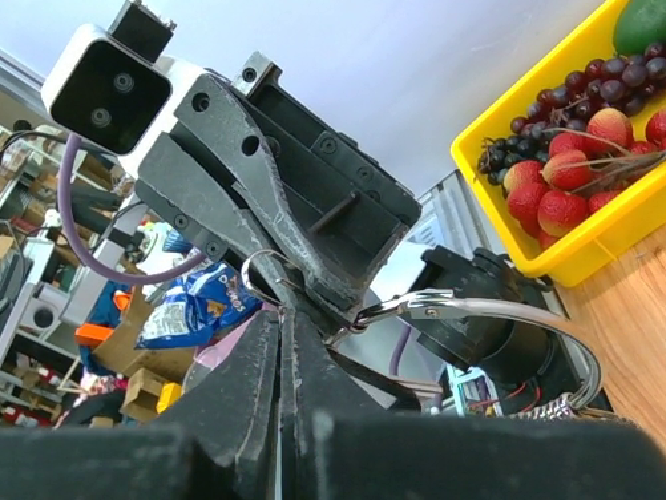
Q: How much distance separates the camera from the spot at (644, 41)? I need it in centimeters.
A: About 57.8 cm.
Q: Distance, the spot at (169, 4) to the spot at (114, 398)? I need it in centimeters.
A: Estimated: 293.1 cm.
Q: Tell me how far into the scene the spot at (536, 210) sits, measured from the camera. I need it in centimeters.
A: Somewhere near 54.1 cm.
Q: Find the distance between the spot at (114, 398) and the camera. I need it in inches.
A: About 122.6 in from the camera.
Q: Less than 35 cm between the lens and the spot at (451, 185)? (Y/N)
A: N
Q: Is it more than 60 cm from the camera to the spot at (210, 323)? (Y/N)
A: Y
